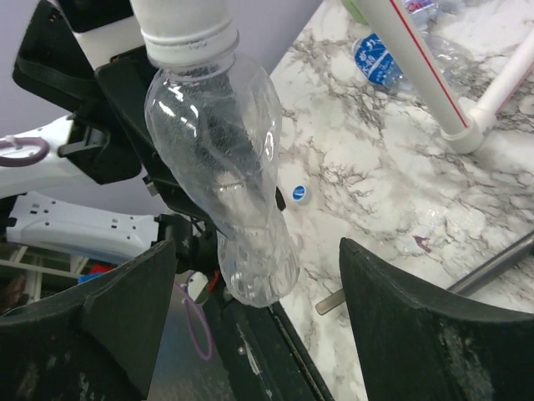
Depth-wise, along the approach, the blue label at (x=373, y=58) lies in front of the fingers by 0.393 metres.
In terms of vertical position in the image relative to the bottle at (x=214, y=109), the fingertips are further down.
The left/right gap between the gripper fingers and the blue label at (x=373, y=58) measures 0.162 metres to the right.
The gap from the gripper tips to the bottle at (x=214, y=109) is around 0.066 metres.
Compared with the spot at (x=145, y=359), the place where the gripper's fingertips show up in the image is higher.
